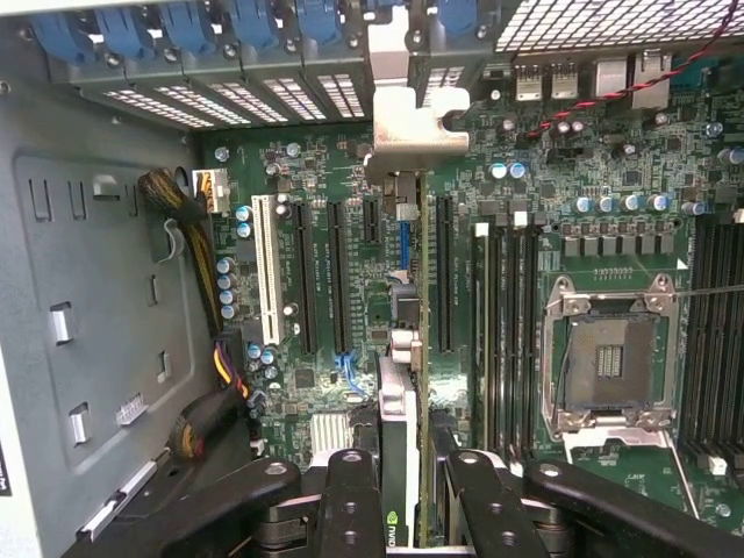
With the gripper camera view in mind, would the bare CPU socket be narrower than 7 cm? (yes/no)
yes

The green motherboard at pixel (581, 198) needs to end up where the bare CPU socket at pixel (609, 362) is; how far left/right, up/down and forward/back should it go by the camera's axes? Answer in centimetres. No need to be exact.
right 2 cm / down 9 cm / forward 2 cm

